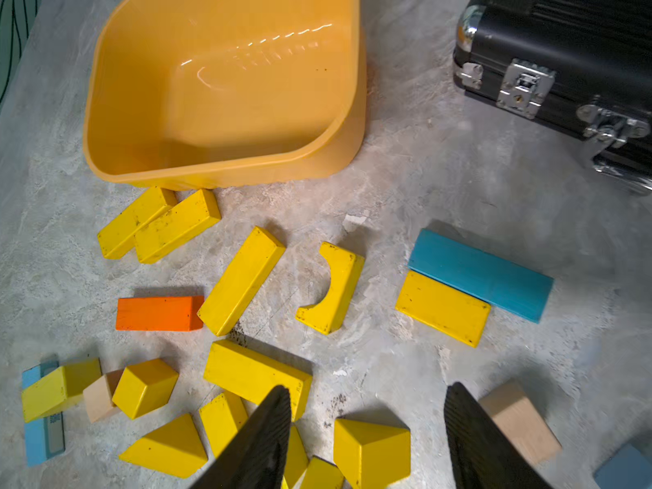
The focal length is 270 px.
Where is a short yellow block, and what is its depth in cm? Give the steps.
Pixel: (436, 304)
Edges: (434, 327), (452, 287)
Size in pixels = √((452 − 434)² + (327 − 287)²) = 44 px
Physical size ≈ 2.9 cm
Depth = focal length × physical size / size in pixels = 270 × 2.9 / 44 = 17.8 cm
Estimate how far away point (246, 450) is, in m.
0.07
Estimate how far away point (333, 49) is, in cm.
25.0
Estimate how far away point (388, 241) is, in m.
0.22
